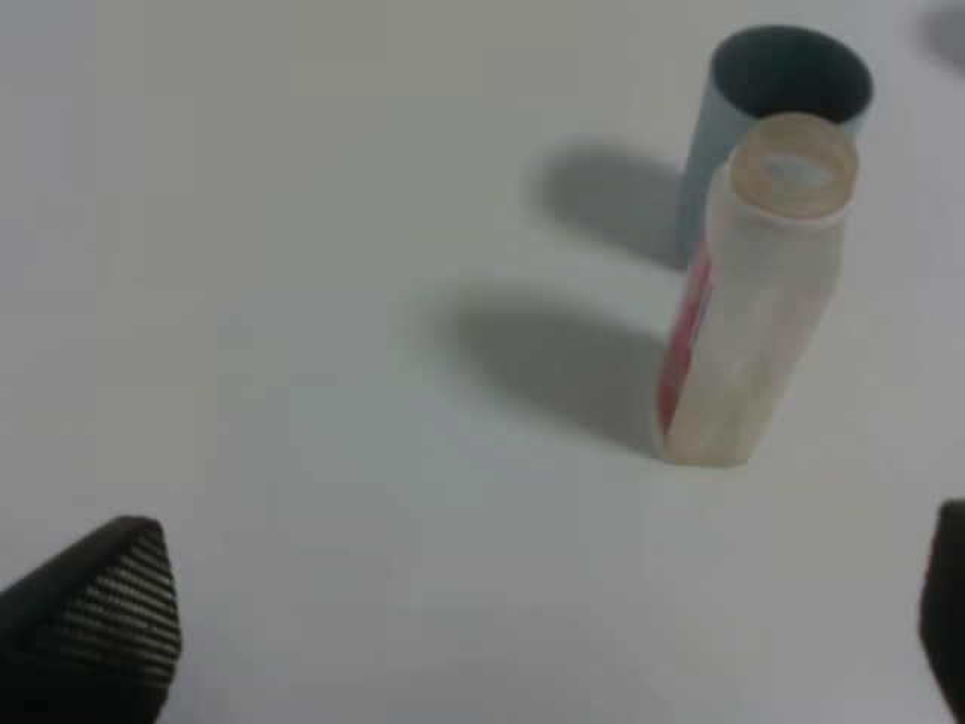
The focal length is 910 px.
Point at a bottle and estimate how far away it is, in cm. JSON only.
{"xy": [762, 278], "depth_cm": 31.2}
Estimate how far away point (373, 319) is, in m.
0.43
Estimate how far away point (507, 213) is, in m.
0.48
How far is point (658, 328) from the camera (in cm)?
43.5
